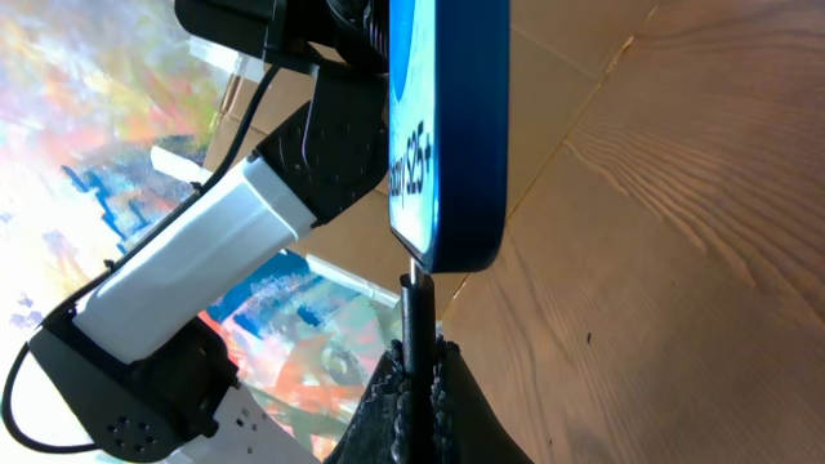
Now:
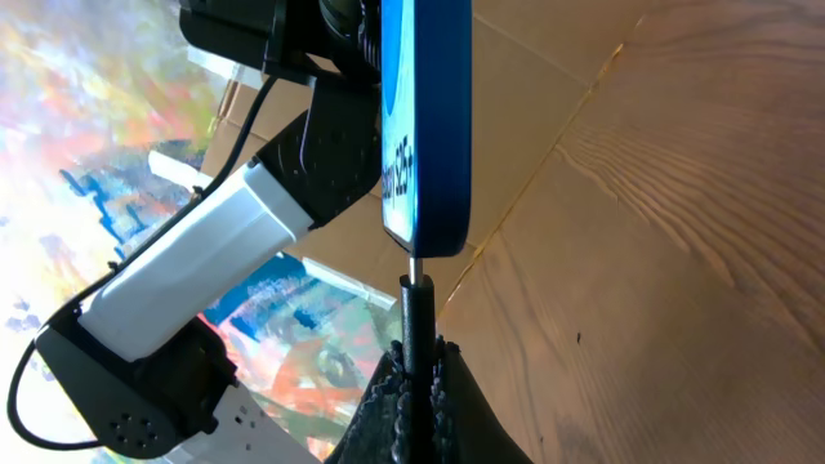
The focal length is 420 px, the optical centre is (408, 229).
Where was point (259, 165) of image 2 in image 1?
[259, 159]
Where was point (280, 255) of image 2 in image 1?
[283, 252]
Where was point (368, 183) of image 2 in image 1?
[374, 178]
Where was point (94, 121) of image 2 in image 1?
[96, 116]
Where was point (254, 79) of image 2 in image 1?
[256, 72]
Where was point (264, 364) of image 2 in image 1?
[268, 361]
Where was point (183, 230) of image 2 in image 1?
[181, 226]
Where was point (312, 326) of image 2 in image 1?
[316, 324]
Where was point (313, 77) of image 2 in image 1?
[316, 66]
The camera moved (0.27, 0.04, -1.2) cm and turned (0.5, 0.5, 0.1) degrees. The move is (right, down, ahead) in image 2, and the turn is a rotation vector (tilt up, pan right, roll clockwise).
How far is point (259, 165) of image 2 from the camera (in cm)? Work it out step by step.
In image 1: (259, 159)
Lens distortion: small
Without the rotation = (259, 159) rotated by (-0.5, -0.5, -0.1) degrees = (255, 163)
Parallax in x = 255 - 259 = -4 px, too small to triangulate
Depth by eye ≈ 23.5 cm
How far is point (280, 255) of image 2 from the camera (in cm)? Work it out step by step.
In image 1: (283, 252)
Lens distortion: small
Without the rotation = (283, 252) rotated by (-0.5, -0.5, -0.1) degrees = (279, 256)
Parallax in x = 279 - 280 = -1 px, too small to triangulate
Depth by eye ≈ 102.3 cm
